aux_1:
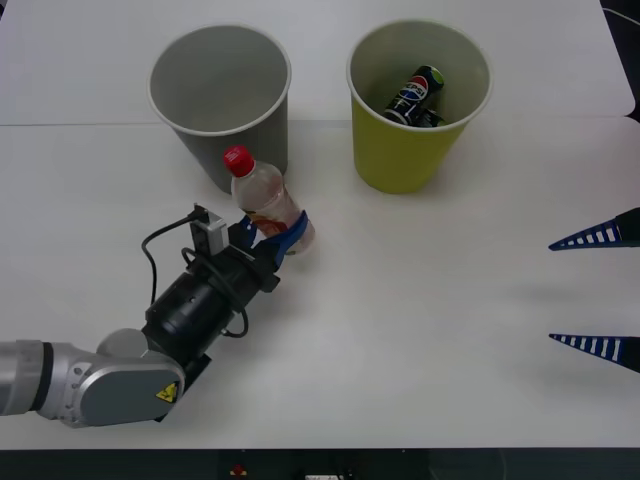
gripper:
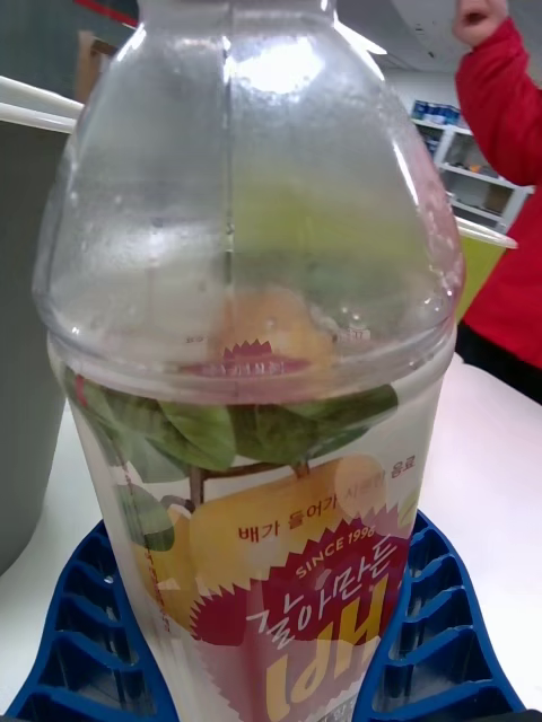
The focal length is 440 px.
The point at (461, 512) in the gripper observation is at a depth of 0.396 meters.
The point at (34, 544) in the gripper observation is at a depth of 0.261 meters.
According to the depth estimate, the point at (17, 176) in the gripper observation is 0.124 meters from the camera.
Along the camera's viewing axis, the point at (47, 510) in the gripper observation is 0.283 meters out.
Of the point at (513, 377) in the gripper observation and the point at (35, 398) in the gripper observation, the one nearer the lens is the point at (35, 398) in the gripper observation.
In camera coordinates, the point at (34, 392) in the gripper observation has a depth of 0.187 meters.
